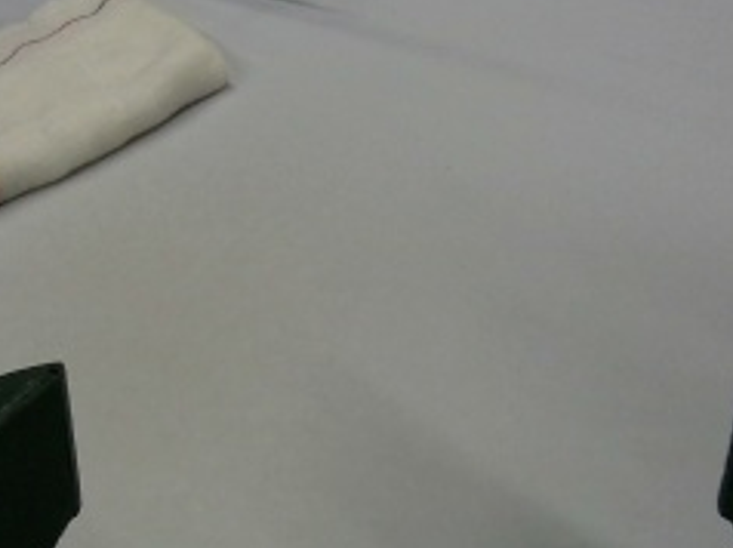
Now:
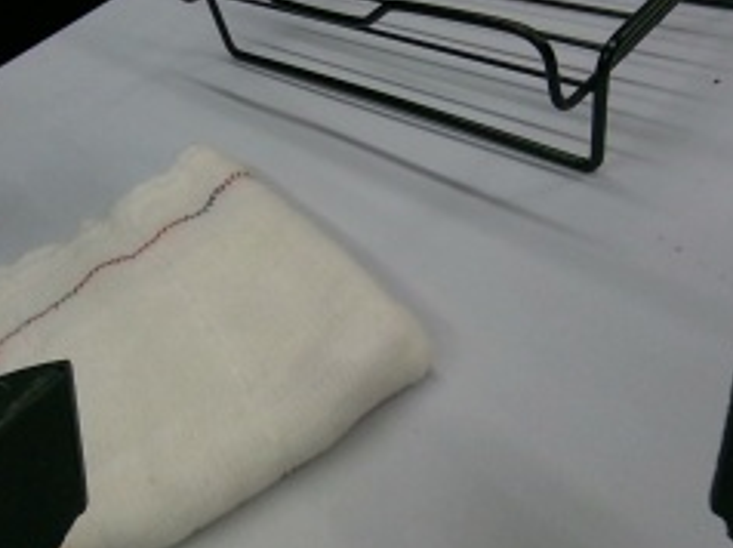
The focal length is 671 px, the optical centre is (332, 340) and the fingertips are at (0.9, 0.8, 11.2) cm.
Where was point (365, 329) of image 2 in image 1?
[184, 50]
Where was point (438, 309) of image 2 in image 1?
[241, 54]
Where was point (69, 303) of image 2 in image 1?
[2, 67]
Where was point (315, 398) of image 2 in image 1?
[148, 85]
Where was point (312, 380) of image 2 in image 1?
[147, 77]
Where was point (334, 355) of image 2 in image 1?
[162, 63]
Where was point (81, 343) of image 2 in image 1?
[6, 81]
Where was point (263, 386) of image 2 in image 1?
[117, 84]
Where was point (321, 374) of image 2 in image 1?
[153, 73]
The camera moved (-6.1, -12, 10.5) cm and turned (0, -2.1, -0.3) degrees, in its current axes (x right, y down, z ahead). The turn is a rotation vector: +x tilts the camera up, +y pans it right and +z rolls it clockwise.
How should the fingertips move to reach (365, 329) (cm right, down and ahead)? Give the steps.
Match in image 1: (184, 50)
Lens distortion: small
Without the rotation = (184, 50) rotated by (0, 2.1, 0.3) degrees = (211, 51)
Shift in y = 51 − 329 = -278 px
Pixels from centre = 51 − 340 = -289 px
Depth = (focal length × move down − pixels from centre × move ahead) ÷ shift = (671 × (-12) − (-289) × 10.5) ÷ (-278) = (-8052 − (-3034.5)) ÷ (-278) = -5017.5 ÷ (-278) = 18.0 cm
Right of the camera = (x − centre x) × depth ÷ focal length = (365 − 332) × 18.0 ÷ 671 = 0.9 cm
Down from the camera = (y − centre y) × depth ÷ focal length = (329 − 340) × 18.0 ÷ 671 = -0.3 cm
Offset = (right, down, depth) − fingertips = (0.9, -0.3, 18.0) − (0.9, 0.8, 11.2) = (0.0, -1.1, 6.8) cm
Between the fingers? no
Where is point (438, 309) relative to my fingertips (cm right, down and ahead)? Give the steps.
Match in image 1: (241, 54)
Lens distortion: small
Without the rotation = (241, 54) rotated by (0, 2.1, 0.3) degrees = (267, 55)
Shift in y = 55 − 309 = -254 px
Pixels from centre = 55 − 340 = -285 px
Depth = (focal length × move down − pixels from centre × move ahead) ÷ shift = (671 × (-12) − (-285) × 10.5) ÷ (-254) = (-8052 − (-2992.5)) ÷ (-254) = -5059.5 ÷ (-254) = 19.9 cm
Right of the camera = (x − centre x) × depth ÷ focal length = (438 − 332) × 19.9 ÷ 671 = 3.1 cm
Down from the camera = (y − centre y) × depth ÷ focal length = (309 − 340) × 19.9 ÷ 671 = -0.9 cm
Offset = (right, down, depth) − fingertips = (3.1, -0.9, 19.9) − (0.9, 0.8, 11.2) = (2.2, -1.7, 8.7) cm
Between the fingers? no
